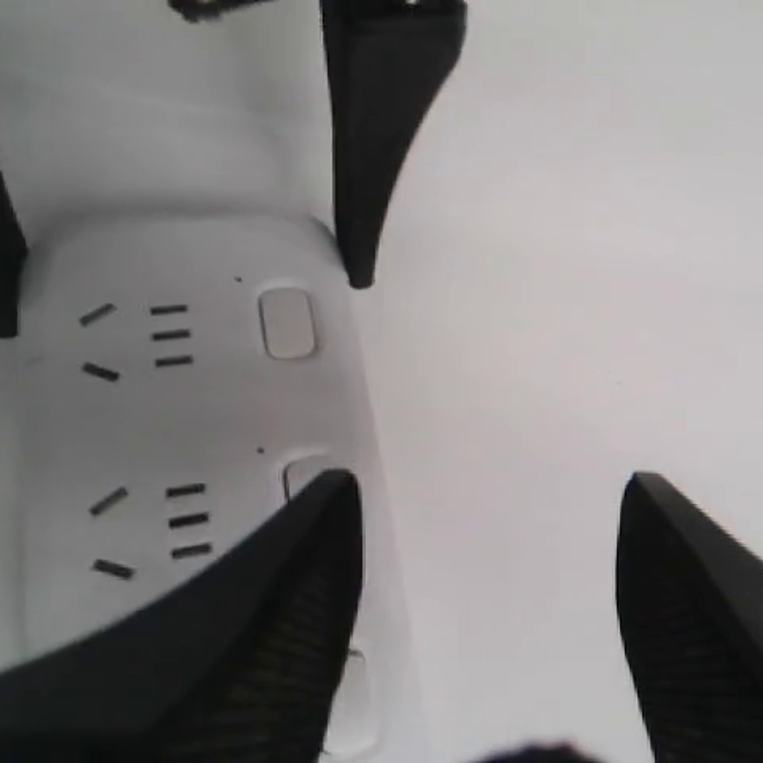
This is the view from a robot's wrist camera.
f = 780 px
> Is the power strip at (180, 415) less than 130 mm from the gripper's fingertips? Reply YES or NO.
YES
